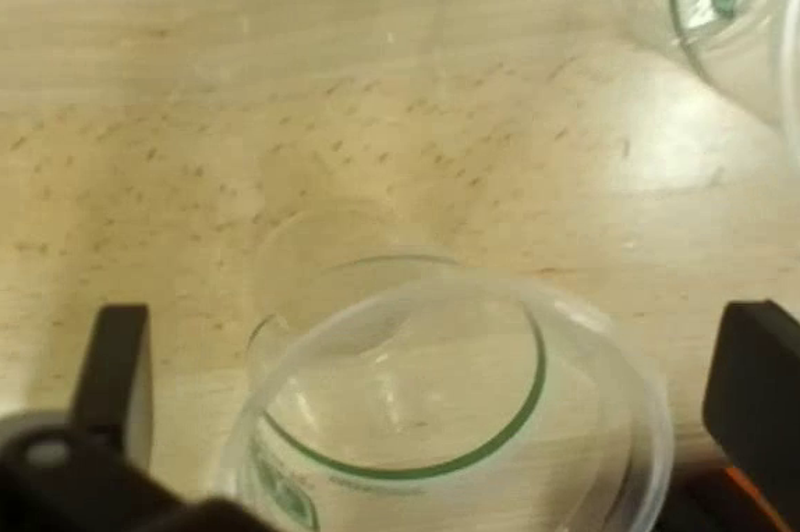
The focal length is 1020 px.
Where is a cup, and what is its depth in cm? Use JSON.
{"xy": [453, 435], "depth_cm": 33.8}
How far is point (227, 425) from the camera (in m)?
0.323
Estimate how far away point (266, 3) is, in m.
0.277
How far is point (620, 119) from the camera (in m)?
0.304
